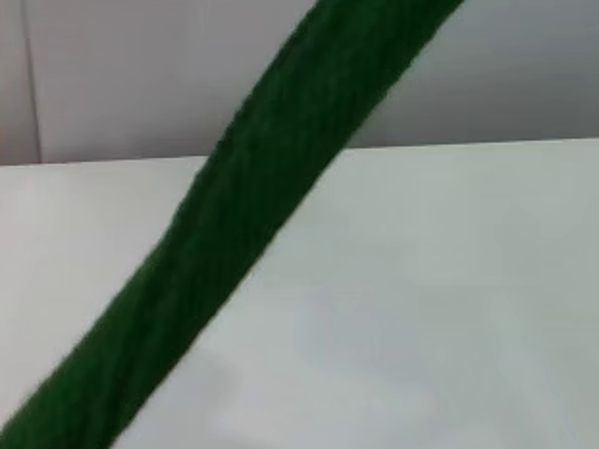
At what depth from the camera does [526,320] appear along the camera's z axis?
1.737 ft

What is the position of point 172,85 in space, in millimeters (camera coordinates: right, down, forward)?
(-78, -86, 732)

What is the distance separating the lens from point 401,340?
0.517 metres

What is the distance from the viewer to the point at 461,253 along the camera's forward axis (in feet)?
1.911

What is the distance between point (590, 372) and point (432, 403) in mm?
73

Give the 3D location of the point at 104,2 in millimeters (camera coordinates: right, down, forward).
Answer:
(-115, -133, 713)

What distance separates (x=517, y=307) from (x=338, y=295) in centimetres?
8.4

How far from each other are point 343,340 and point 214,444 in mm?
86

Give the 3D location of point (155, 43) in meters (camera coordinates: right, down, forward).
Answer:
(-0.087, -0.110, 0.723)

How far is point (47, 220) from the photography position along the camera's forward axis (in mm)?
617

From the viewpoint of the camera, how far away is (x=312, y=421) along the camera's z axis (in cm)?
46.9

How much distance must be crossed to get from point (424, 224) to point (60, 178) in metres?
0.203

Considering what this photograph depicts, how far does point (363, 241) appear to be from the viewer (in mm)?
594

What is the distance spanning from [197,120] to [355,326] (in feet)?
0.851

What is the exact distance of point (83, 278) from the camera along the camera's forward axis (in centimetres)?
56.5

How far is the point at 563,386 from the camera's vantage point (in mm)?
486

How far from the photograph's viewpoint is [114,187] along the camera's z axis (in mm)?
651

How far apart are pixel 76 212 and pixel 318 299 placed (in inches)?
6.04

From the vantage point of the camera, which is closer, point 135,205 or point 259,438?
point 259,438

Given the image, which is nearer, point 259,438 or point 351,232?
point 259,438
